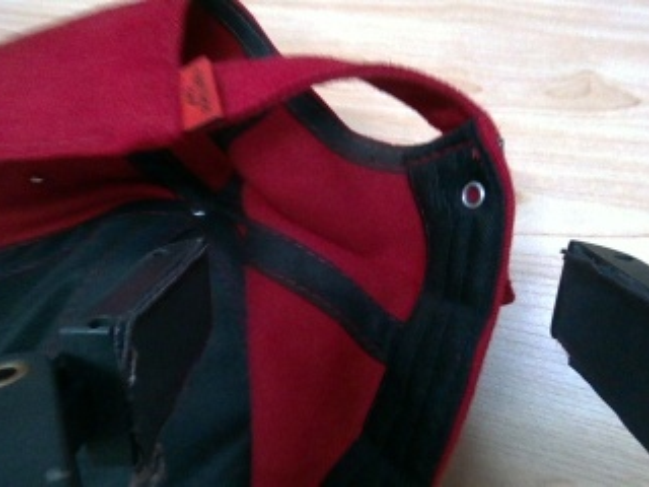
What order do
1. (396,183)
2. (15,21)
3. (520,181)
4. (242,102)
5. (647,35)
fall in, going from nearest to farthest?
1. (242,102)
2. (396,183)
3. (520,181)
4. (647,35)
5. (15,21)

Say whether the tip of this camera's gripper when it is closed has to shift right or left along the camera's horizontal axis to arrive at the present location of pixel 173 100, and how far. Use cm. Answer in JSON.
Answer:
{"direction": "left", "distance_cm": 5.0}

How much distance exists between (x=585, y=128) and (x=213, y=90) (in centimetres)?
15.6

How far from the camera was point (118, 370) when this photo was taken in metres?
0.064

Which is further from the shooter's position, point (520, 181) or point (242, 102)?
point (520, 181)

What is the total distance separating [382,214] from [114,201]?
0.109 m

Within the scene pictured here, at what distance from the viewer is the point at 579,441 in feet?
0.408

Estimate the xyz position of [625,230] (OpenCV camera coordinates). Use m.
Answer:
(0.110, -0.005, 0.156)

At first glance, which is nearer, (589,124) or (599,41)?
(589,124)

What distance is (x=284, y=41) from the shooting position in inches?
9.06

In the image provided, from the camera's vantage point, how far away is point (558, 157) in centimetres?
17.6

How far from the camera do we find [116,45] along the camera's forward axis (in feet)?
0.380

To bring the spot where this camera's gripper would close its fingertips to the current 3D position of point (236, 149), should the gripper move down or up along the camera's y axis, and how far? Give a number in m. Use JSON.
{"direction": "up", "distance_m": 0.038}

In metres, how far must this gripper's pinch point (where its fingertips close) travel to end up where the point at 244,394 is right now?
0.056

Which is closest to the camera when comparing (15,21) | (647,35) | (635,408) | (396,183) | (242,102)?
(635,408)

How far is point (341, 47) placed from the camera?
0.223 meters

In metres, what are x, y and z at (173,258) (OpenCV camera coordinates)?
(-0.029, 0.003, 0.087)

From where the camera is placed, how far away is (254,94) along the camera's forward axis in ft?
0.355

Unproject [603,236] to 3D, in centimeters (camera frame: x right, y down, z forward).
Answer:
(10.1, -0.3, 15.6)

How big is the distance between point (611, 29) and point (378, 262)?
0.179m

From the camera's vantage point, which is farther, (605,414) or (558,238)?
(558,238)

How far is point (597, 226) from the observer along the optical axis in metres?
0.158

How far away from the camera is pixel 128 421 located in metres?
0.066

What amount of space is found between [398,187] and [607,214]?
8.5cm

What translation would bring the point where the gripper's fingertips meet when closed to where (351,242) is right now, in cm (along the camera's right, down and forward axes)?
(-0.3, -0.7, 3.5)

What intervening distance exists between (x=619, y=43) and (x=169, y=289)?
23.6 cm
